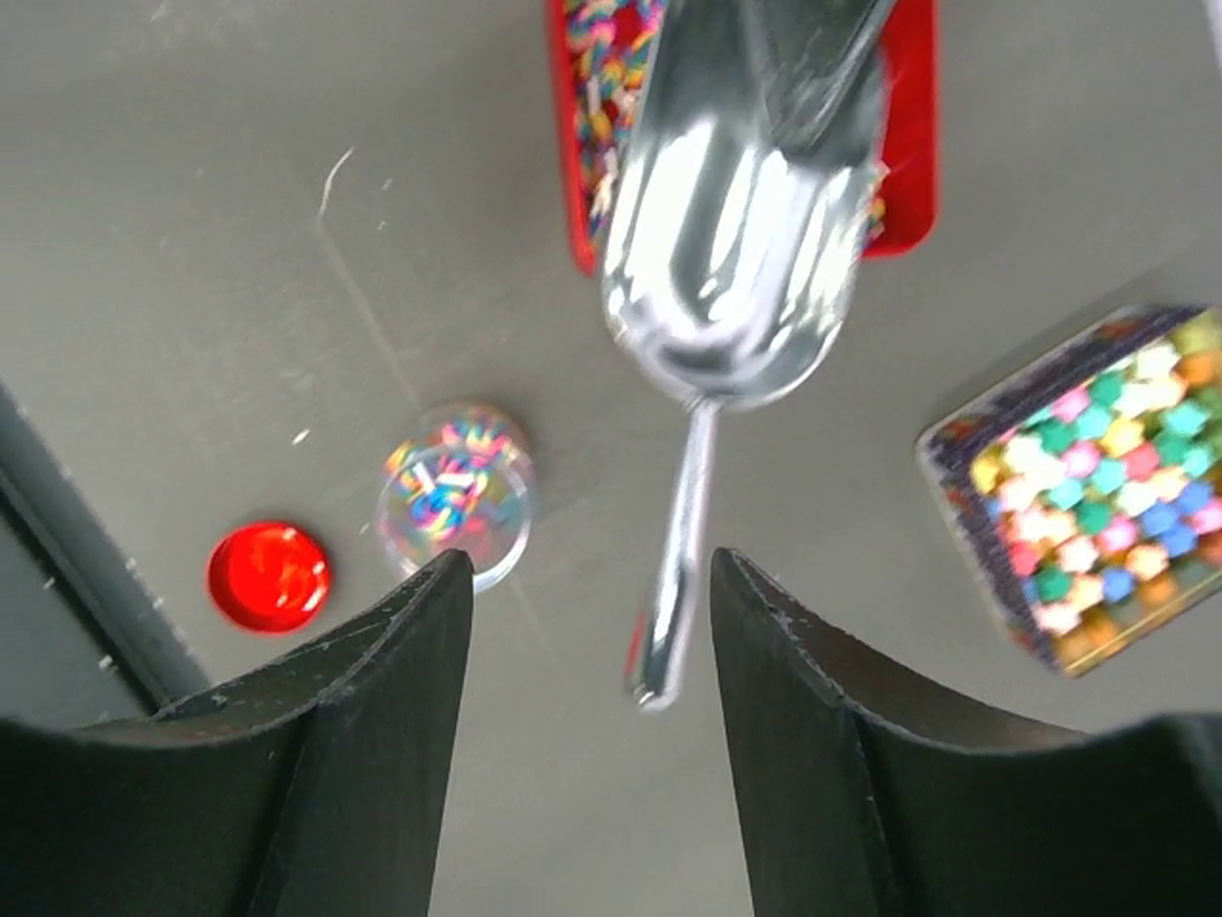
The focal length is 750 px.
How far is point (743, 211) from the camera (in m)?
0.166
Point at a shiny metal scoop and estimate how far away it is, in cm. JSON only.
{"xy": [732, 249], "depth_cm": 16.6}
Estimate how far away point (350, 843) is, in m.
0.080
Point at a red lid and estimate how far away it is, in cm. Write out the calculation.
Pixel: (270, 574)
Opposite edges: (227, 536), (310, 618)
Span in pixels = sqrt((310 - 227)^2 + (618 - 536)^2) = 117 px
Actual span ≈ 6.5 cm
Depth = focal length * actual span / span in pixels = 750 * 6.5 / 117 = 41.7 cm
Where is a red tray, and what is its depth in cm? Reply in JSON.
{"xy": [909, 37], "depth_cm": 38.1}
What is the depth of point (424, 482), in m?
0.373
